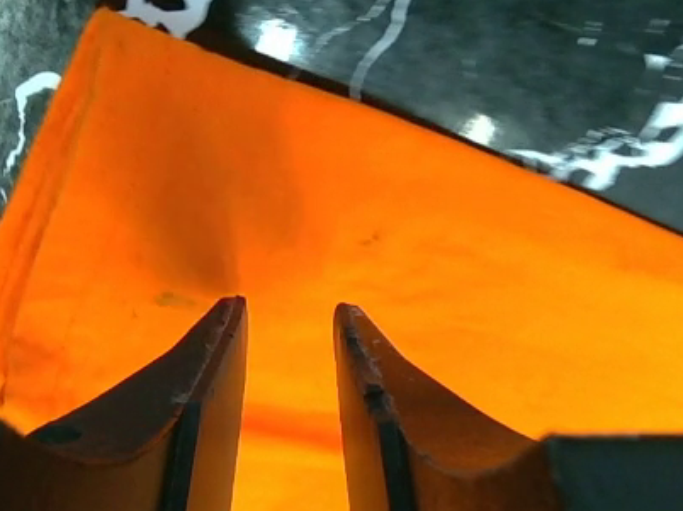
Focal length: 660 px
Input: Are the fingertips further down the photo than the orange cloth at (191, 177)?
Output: Yes.
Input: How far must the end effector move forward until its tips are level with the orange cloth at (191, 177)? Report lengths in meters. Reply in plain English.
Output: Only counting the approach direction, the orange cloth at (191, 177) is forward of the fingertip plane by 0.022 meters.
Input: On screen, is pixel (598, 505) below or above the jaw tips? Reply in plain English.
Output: In the photo, pixel (598, 505) is below the jaw tips.
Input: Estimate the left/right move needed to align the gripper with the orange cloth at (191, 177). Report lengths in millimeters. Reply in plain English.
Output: The left-right offset of the orange cloth at (191, 177) with respect to the end effector is 22 millimeters to the left.
